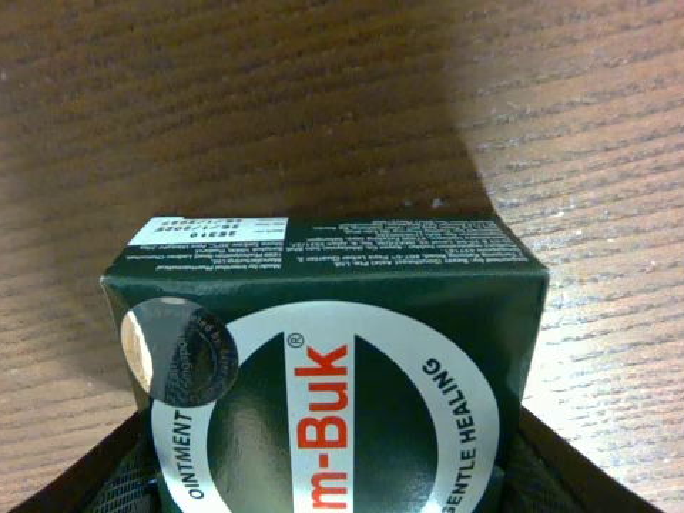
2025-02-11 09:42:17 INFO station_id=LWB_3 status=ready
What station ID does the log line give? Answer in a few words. LWB_3
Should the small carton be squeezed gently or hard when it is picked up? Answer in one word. Gently
From where this photo was taken, how far away is pixel (211, 260)? Approx. 6.6 cm
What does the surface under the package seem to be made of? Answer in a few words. Wood or wood-effect laminate
what depth is the dark green ointment box at (321, 355) at Approx. 6.4 cm
Pixel (200, 277) is how far from the camera? Approx. 6.1 cm
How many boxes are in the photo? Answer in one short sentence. There is one box.
